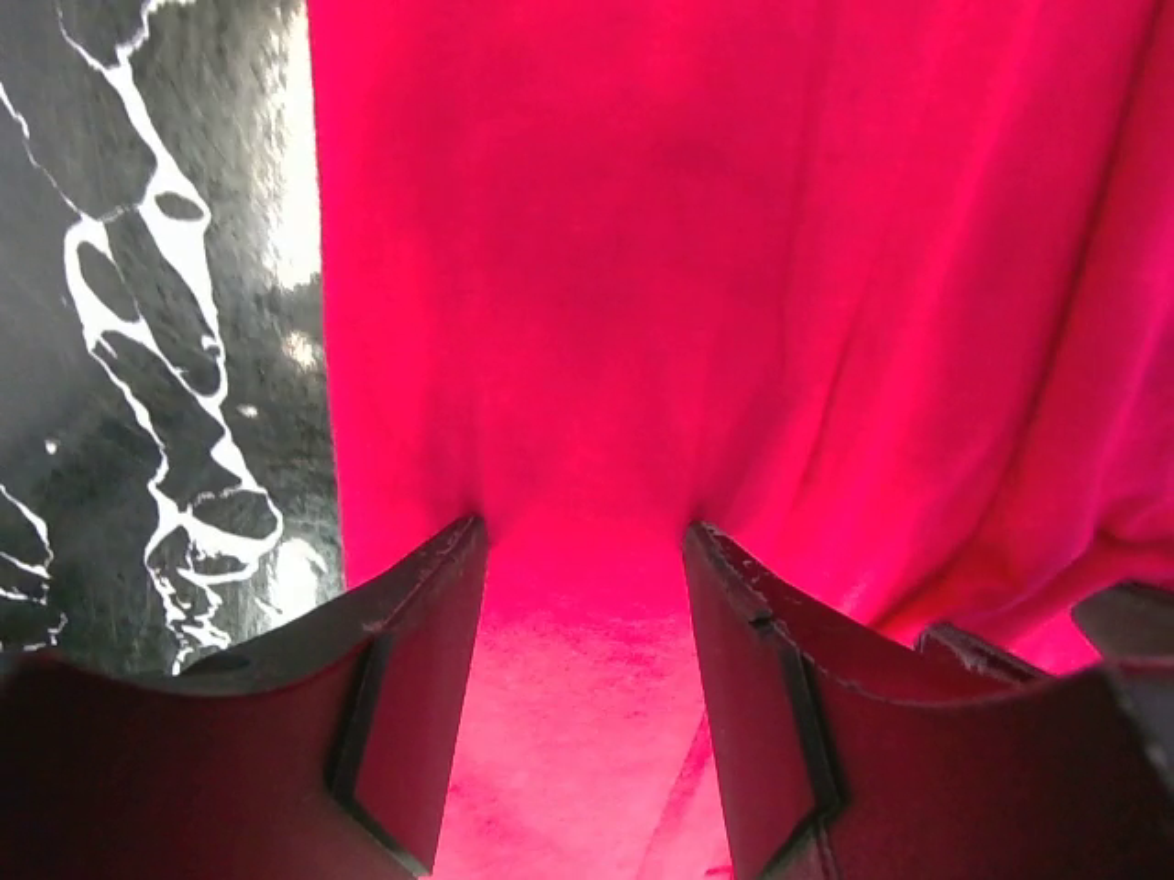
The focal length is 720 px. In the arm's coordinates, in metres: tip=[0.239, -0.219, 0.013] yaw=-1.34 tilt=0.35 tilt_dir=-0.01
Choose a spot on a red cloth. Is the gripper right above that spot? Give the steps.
Red cloth: at (800, 274)
Spot straight below the gripper: (580, 538)
Gap right in the picture ≈ 0.039 m
Gap up in the picture ≈ 0.056 m
Picture right, in the arm's axes = (cos(yaw), sin(yaw)) = (cos(-1.34), sin(-1.34)) = (0.229, -0.973)
Picture up, in the arm's axes = (-sin(yaw), cos(yaw)) = (0.973, 0.229)
Move = gap right × picture right + gap up × picture up = 0.039 × (0.229, -0.973) + 0.056 × (0.973, 0.229) = (0.063, -0.025) m
New position = tip + move = (0.239, -0.219) + (0.063, -0.025) = (0.302, -0.244) m
Length of the move = √(0.063² + (-0.025)²) = 0.068 m
Lined up (within 0.02 m)? 0.068 ≥ 0.02, so no
